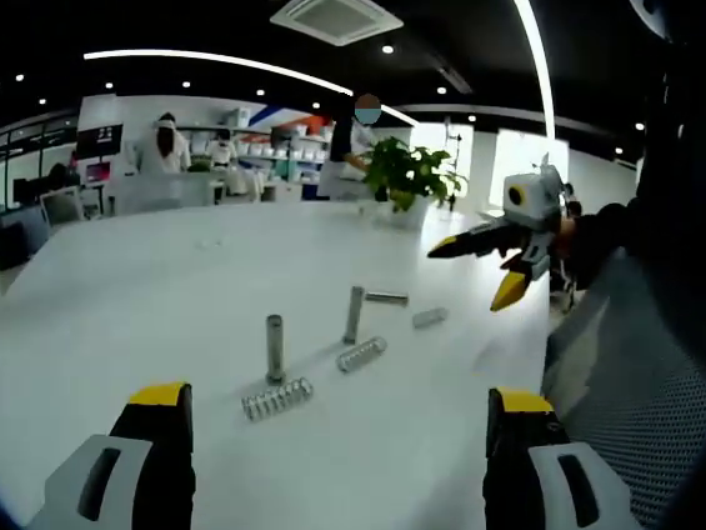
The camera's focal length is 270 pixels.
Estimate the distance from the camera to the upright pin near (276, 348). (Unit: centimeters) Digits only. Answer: 17.6
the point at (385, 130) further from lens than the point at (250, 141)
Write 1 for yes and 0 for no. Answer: 1
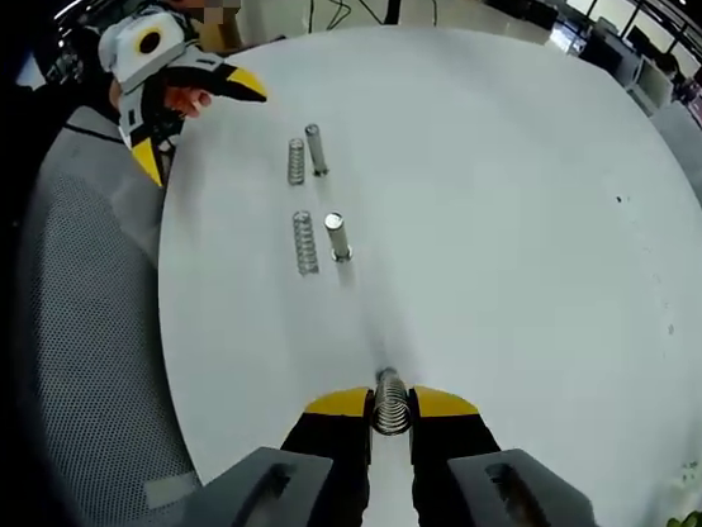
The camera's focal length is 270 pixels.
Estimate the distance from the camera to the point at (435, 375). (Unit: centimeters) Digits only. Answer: 18.2
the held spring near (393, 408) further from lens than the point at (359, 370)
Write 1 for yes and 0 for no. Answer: 0
